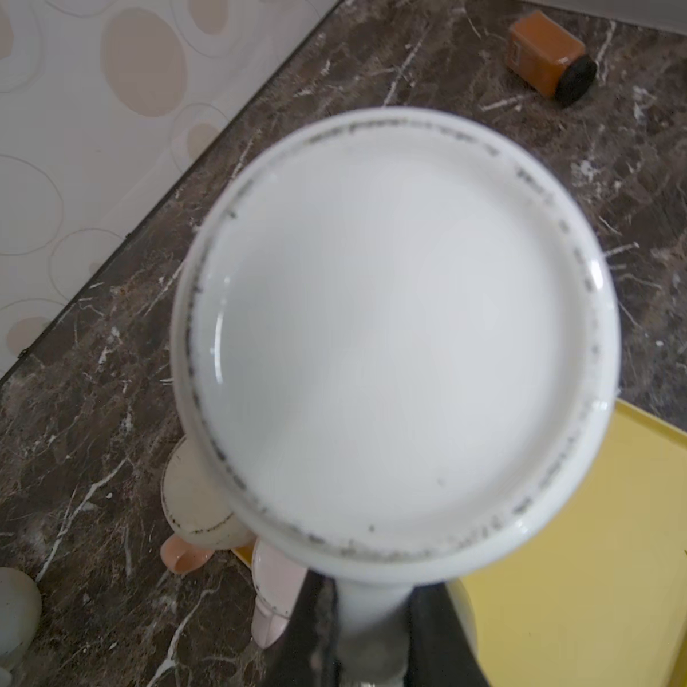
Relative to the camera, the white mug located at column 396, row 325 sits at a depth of 67mm.
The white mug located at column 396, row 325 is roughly 73mm across.
